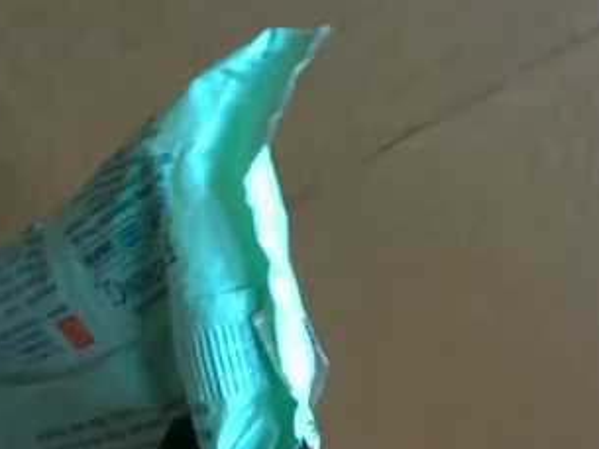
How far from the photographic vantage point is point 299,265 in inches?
11.58

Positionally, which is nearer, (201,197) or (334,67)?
(201,197)

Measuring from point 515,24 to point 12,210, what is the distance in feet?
0.71

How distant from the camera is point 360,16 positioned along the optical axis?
228 millimetres

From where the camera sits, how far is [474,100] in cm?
24.8

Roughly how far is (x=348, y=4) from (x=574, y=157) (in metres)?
0.11

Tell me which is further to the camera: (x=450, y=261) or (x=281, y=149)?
(x=450, y=261)

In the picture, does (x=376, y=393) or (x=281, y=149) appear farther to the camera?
(x=376, y=393)

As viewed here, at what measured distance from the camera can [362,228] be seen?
0.926 feet

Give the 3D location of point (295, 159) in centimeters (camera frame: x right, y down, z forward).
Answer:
(-0.2, -2.6, 26.2)

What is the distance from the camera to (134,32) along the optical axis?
22.9 centimetres

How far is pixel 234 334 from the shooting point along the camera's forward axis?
0.263 feet

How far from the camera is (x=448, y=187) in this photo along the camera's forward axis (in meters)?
0.27

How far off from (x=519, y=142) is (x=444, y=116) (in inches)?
1.28

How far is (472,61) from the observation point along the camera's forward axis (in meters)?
0.24

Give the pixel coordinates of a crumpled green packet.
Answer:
(183,302)

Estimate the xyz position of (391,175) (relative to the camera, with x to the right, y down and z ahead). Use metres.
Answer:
(0.037, -0.020, 0.267)

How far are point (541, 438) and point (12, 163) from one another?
12.34 inches
